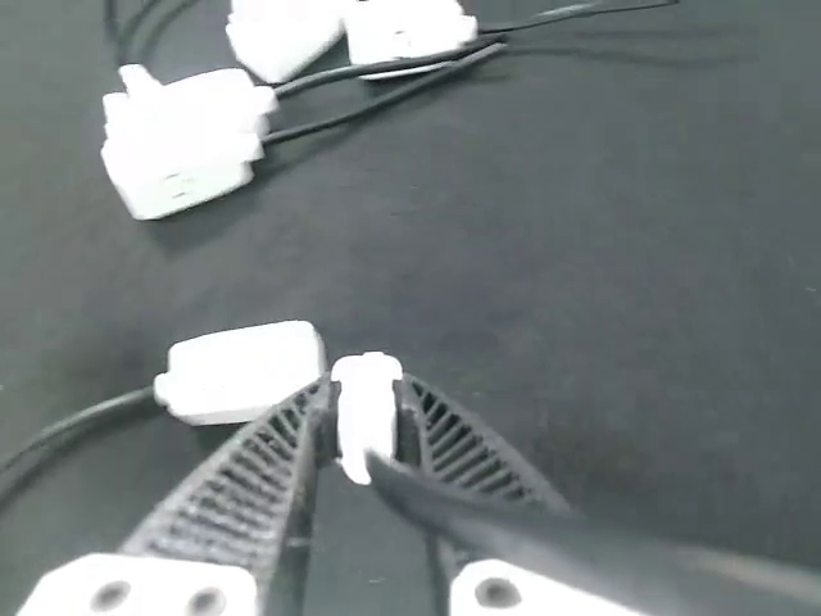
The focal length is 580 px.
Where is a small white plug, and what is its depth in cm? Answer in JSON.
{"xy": [366, 383], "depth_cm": 12.5}
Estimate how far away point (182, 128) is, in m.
0.242
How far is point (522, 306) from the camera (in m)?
0.221
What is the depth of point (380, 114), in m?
0.260
